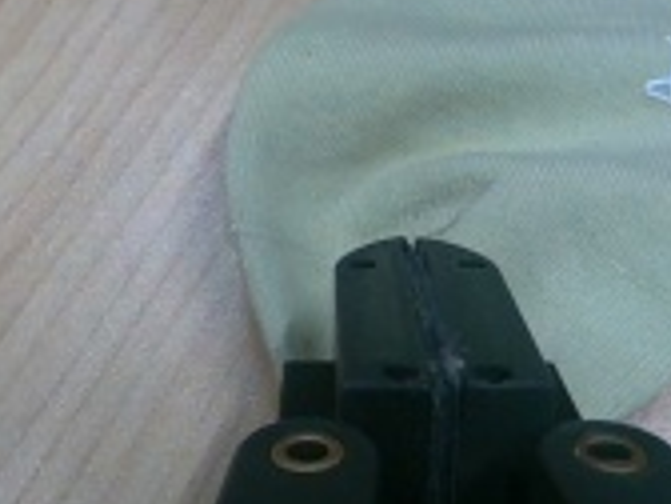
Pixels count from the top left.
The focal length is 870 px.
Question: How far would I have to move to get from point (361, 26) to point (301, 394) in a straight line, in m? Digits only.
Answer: 0.067

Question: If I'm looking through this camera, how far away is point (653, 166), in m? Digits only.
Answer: 0.116

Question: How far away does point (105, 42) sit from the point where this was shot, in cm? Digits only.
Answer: 14.3

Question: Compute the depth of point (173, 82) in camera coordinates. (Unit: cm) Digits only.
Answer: 13.9

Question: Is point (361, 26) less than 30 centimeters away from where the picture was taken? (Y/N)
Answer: Y.

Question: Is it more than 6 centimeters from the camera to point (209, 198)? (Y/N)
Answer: Y.

